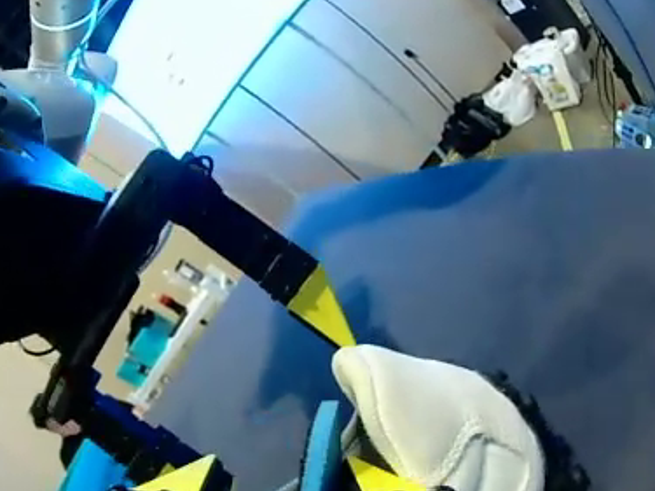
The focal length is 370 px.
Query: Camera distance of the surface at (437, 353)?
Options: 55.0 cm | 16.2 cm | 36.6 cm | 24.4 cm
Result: 24.4 cm
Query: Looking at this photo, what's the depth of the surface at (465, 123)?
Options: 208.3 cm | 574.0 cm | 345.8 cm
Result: 208.3 cm
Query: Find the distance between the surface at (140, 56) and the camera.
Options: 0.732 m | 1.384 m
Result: 1.384 m
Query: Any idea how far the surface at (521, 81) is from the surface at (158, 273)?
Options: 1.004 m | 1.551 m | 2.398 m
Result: 2.398 m
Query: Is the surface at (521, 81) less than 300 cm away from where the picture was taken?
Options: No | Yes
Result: Yes
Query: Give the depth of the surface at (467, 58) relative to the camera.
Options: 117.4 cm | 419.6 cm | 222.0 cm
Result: 222.0 cm
